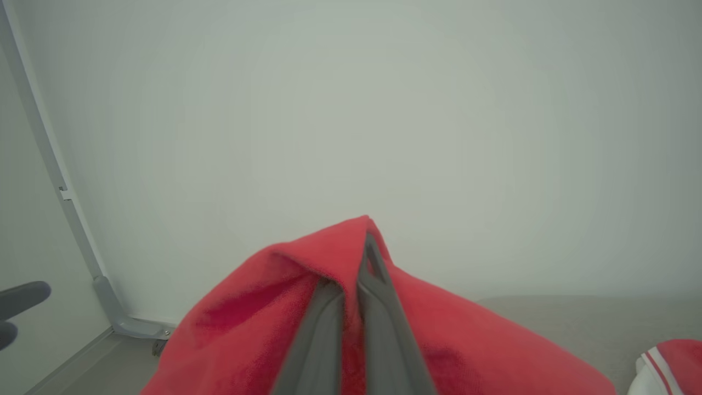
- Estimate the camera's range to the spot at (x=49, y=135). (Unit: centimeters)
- Roughly 64.7 centimeters from the viewpoint.
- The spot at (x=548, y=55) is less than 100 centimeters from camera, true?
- yes
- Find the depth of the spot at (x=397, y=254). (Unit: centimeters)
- About 63.3 centimeters.
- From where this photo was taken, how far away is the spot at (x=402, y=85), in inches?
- That's 19.6 inches.
